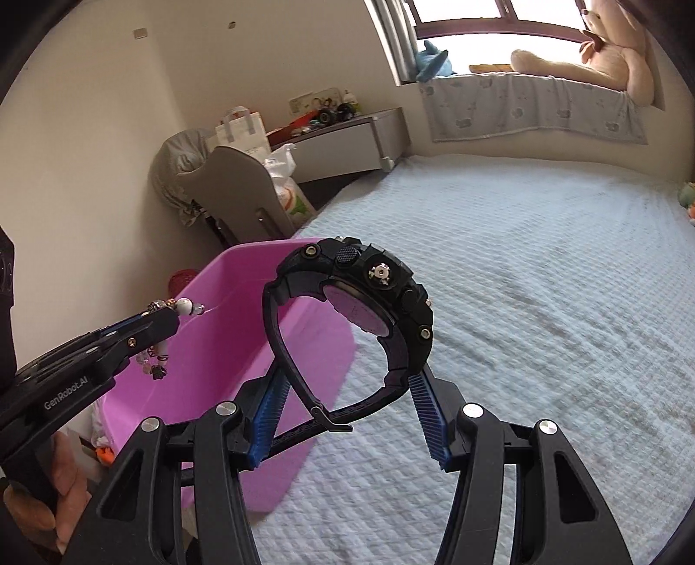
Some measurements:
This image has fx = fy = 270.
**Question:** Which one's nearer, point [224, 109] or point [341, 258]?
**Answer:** Point [341, 258], by the look of it.

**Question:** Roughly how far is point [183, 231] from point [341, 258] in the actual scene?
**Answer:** Best guess: 1.427 m.

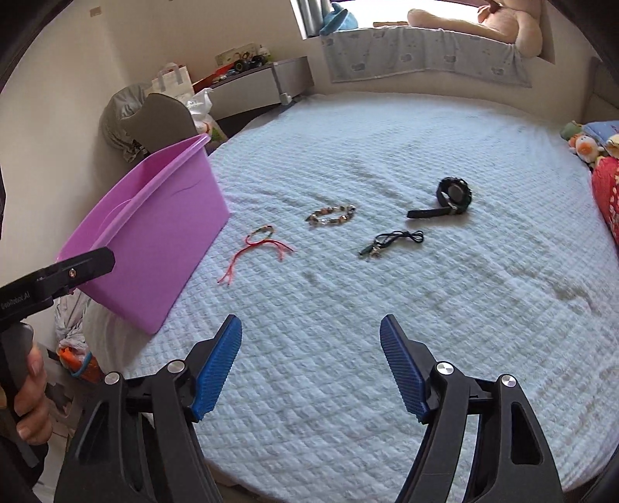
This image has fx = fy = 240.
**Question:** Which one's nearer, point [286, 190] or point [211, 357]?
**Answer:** Point [211, 357], by the look of it.

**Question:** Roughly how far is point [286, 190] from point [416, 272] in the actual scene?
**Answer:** Best guess: 0.323 m.

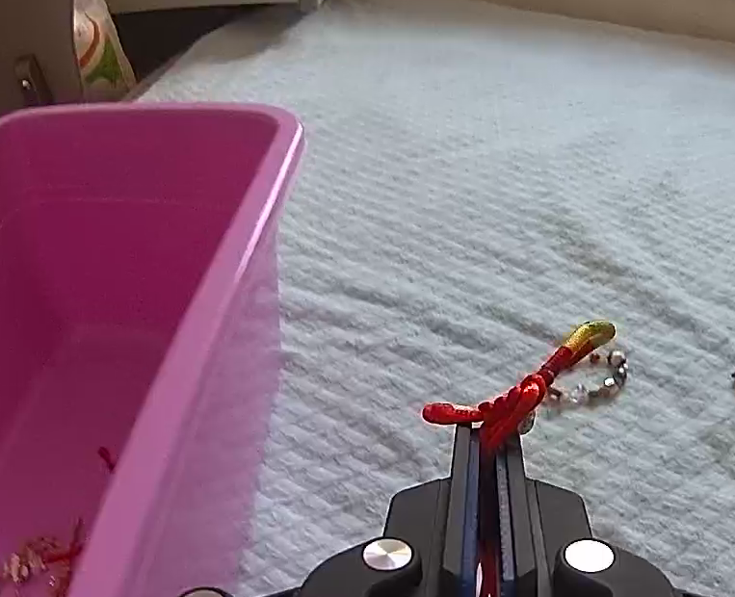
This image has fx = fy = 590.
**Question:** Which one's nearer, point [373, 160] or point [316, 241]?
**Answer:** Point [316, 241], by the look of it.

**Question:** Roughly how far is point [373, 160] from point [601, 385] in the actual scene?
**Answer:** Best guess: 0.364 m.

